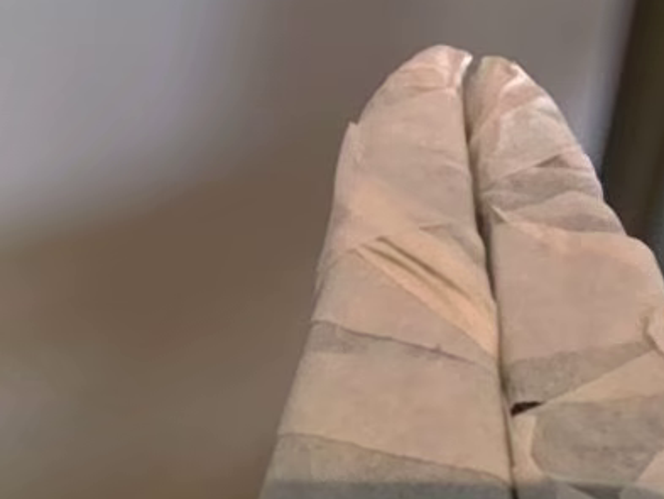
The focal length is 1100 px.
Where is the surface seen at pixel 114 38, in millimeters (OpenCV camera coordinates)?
(-93, -89, 461)

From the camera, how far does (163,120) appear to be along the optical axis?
51.4 cm

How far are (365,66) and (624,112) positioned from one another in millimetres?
254

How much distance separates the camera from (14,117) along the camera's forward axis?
0.470 metres

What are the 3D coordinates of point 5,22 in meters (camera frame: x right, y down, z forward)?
(-0.129, -0.089, 0.430)

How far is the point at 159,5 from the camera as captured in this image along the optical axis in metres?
0.460

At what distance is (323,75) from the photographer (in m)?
0.541

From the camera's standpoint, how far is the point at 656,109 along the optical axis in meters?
0.697

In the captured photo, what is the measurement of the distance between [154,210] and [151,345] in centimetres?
12.1

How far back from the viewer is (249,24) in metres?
0.492

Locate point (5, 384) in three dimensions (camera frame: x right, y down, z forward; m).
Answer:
(-0.179, 0.072, 0.616)

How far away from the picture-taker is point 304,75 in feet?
1.752

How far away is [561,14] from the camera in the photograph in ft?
1.953

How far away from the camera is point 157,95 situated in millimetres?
500
